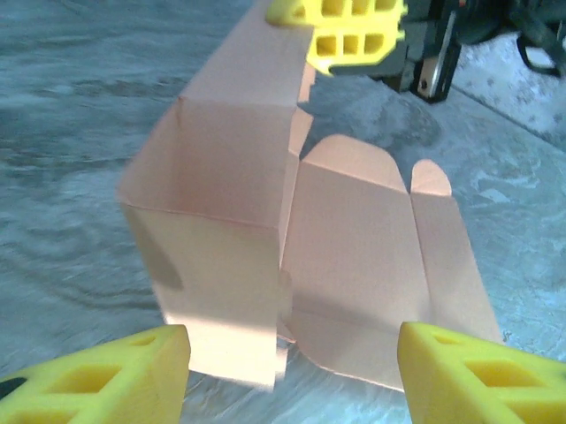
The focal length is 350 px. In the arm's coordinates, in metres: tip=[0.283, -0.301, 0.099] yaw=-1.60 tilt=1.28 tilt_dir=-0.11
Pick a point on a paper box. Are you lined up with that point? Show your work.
Paper box: pixel (354, 256)
Going straight down, the gripper lands: below the picture
Gap right in the picture ~ 0.066 m
Gap up in the picture ~ 0.108 m
Picture right, in the arm's axes = (cos(yaw), sin(yaw)) = (cos(-1.60), sin(-1.60)) = (-0.029, -1.000)
Picture up, in the arm's axes = (-sin(yaw), cos(yaw)) = (1.000, -0.029)
Move = gap right * picture right + gap up * picture up = 0.066 * (-0.029, -1.000) + 0.108 * (1.000, -0.029) = (0.106, -0.069) m
New position = tip + move = (0.283, -0.301) + (0.106, -0.069) = (0.389, -0.370) m
Distance to move = sqrt(0.106**2 + (-0.069)**2) = 0.126 m
Lined up (within 0.02 m)? 0.126 >= 0.02, so no
